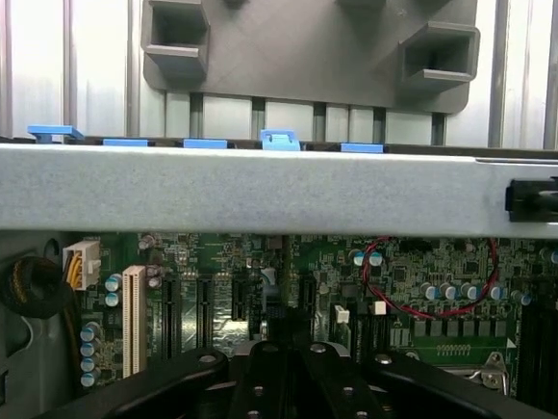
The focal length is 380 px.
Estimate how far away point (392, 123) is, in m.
0.250
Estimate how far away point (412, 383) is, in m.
0.090
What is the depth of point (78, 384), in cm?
22.5
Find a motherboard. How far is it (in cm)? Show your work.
Location: (211, 290)
Edge pixels: (81, 309), (520, 317)
Span in the image = sqrt((520 - 81)**2 + (317 - 309)**2) = 439 px
Physical span ~ 27.3 cm
Distance = focal length * physical span / span in the image = 380 * 27.3 / 439 = 23.6 cm
